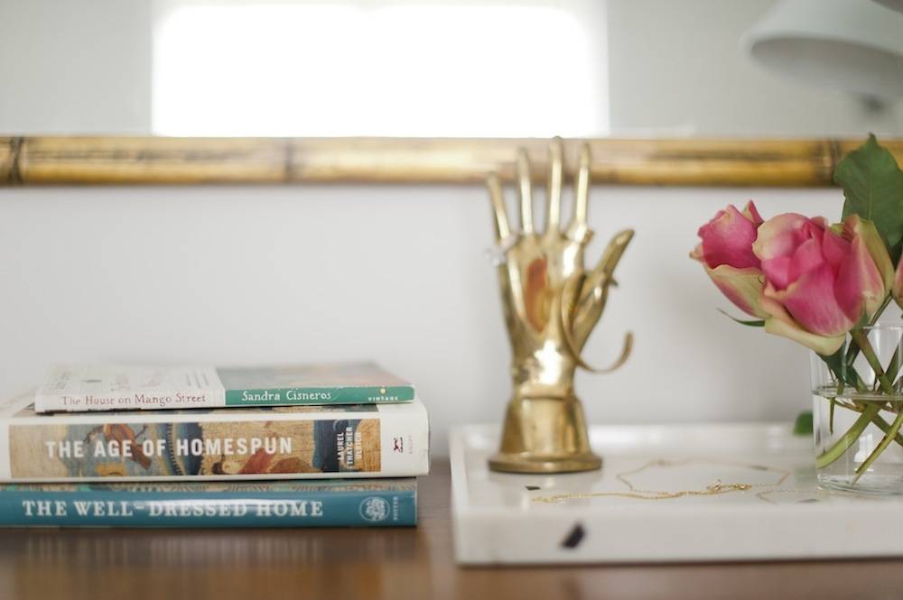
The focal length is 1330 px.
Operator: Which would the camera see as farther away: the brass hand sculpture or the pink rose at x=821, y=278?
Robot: The brass hand sculpture is further away.
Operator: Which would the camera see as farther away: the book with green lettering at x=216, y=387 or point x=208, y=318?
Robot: Point x=208, y=318 is further away.
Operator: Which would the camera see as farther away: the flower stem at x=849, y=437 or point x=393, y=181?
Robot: Point x=393, y=181 is further away.
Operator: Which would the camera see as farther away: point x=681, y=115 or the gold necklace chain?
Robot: Point x=681, y=115 is further away.
